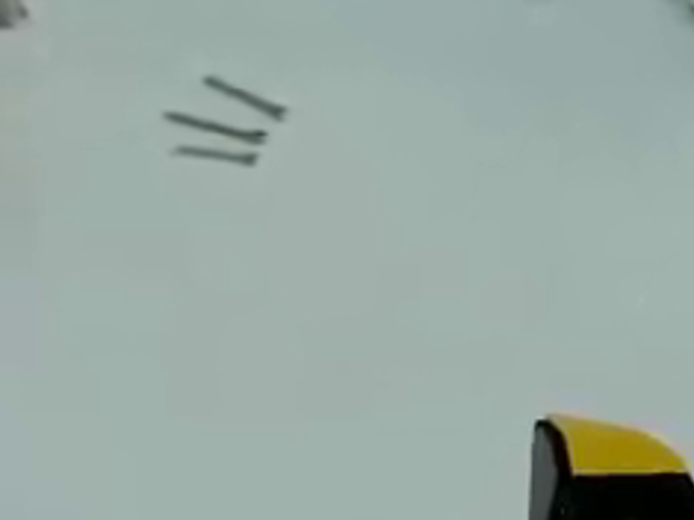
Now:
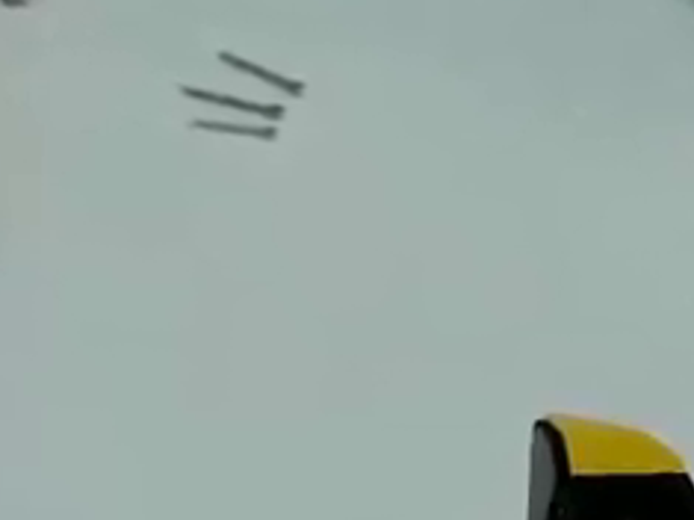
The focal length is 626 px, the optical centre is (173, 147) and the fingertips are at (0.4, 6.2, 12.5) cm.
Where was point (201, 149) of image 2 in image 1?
[189, 171]
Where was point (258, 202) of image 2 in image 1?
[248, 222]
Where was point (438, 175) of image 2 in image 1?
[424, 197]
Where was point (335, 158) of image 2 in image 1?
[324, 177]
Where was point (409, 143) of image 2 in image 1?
[395, 165]
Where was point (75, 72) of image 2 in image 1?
[63, 94]
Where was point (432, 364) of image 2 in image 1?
[419, 380]
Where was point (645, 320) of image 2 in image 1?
[633, 336]
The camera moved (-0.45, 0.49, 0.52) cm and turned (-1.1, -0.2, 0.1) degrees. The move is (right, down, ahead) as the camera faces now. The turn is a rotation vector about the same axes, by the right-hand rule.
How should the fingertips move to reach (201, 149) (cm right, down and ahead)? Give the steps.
Match in image 1: (189, 171)
Lens distortion: small
With the camera's turn undone = (189, 171) rotated by (1.1, 0.2, -0.1) degrees = (191, 159)
Disparity in x = 191 - 201 = -10 px
Pixels from centre = 191 - 173 = 18 px
Depth = (focal length * move right - pixels from centre * move ahead) / disparity = (626 * (-0.45) - 18 * 0.52) / (-10) = (-281.7 - 9.36) / (-10) = -291.06 / (-10) = 29.1 cm
Right of the camera = (x - centre x) * depth / focal length = (201 - 173) * 29.1 / 626 = 1.3 cm
Down from the camera = (y - centre y) * depth / focal length = (149 - 147) * 29.1 / 626 = 0.1 cm
From the fingertips = (right, down, depth) - fingertips = (1.3, 0.1, 29.1) - (0.4, 6.2, 12.5) = (0.9, -6.1, 16.6) cm
Between the fingers? no
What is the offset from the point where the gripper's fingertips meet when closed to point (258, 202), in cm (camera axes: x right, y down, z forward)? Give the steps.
Match in image 1: (248, 222)
Lens distortion: small
With the camera's turn undone = (248, 222) rotated by (1.1, 0.2, -0.1) degrees = (250, 210)
Disparity in x = 250 - 258 = -8 px, too small to triangulate
Depth by eye ≈ 26.0 cm
Right of the camera = (x - centre x) * depth / focal length = (258 - 173) * 26.0 / 626 = 3.5 cm
Down from the camera = (y - centre y) * depth / focal length = (202 - 147) * 26.0 / 626 = 2.3 cm
From the fingertips = (right, down, depth) - fingertips = (3.5, 2.3, 26.0) - (0.4, 6.2, 12.5) = (3.1, -3.9, 13.5) cm
Between the fingers? no
